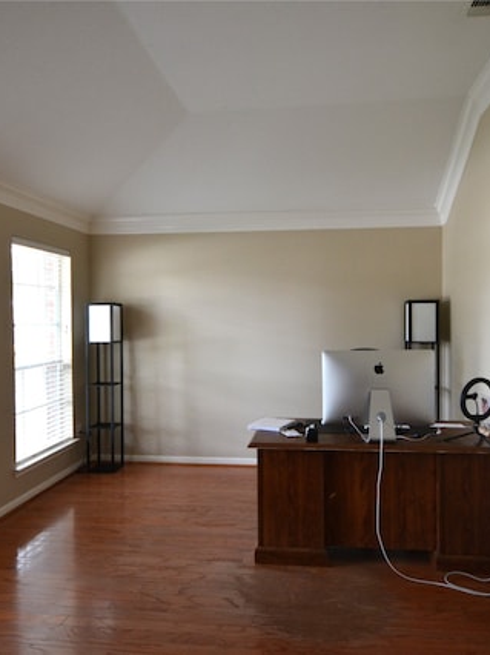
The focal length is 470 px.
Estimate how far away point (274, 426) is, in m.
3.19
